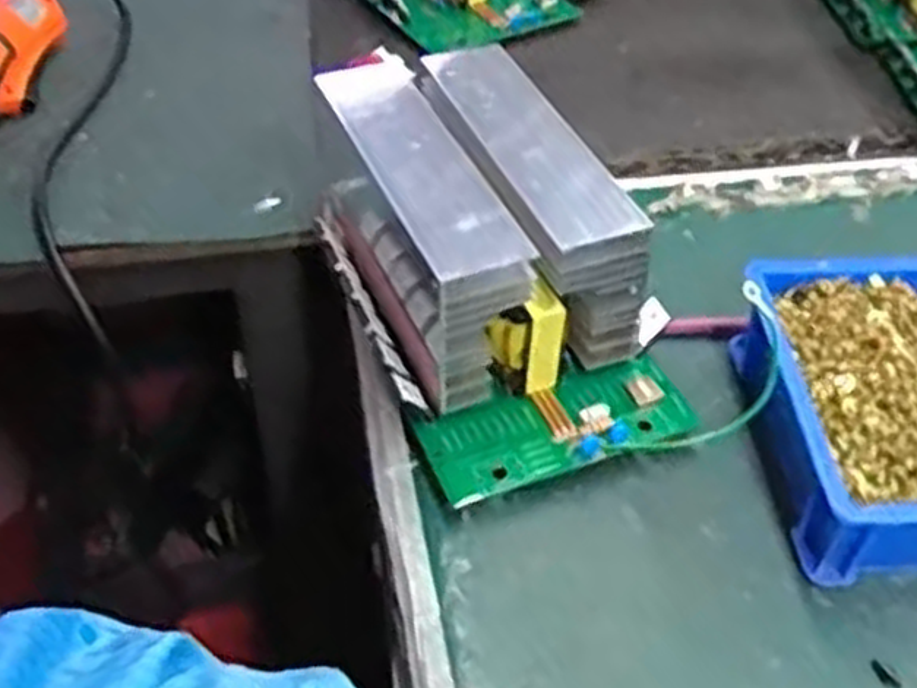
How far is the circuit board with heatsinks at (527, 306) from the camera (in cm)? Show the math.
Edges: (429, 56), (554, 480)
Physical span ≈ 21.3 cm
Span in the image = √((554 - 429)² + (480 - 56)²) = 442 px
Focal length ≈ 1080 px
Depth = focal length × physical span / span in the image = 1080 × 21.3 / 442 = 52.0 cm
